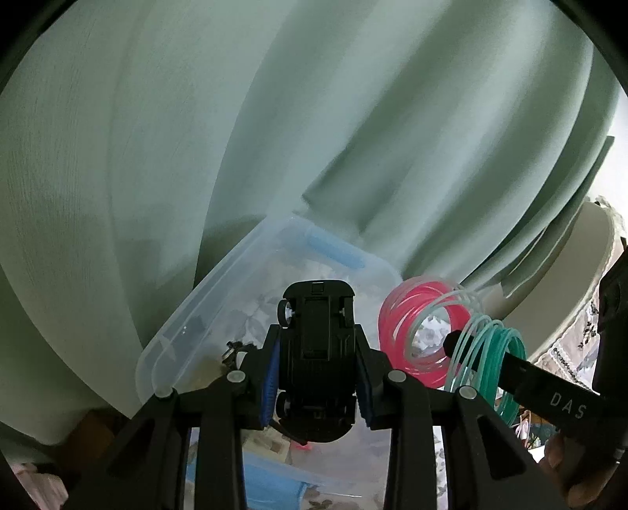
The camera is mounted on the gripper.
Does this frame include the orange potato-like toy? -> No
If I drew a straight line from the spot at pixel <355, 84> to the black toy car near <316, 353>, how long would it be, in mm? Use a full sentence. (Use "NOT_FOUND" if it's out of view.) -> The distance separating the spot at pixel <355, 84> and the black toy car near <316, 353> is roughly 368 mm.
